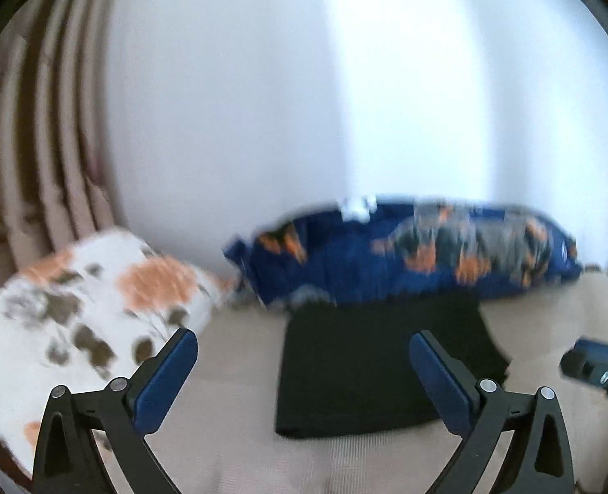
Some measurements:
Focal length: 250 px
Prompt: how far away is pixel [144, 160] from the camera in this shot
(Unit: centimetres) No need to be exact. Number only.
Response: 58

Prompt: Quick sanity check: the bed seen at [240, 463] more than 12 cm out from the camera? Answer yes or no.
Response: yes

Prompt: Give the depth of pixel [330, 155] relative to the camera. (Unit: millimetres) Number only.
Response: 515

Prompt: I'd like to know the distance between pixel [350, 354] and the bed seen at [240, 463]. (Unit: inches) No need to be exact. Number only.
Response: 8

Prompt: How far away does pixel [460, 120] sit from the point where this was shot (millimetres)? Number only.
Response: 425

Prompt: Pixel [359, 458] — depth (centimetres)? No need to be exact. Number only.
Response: 19

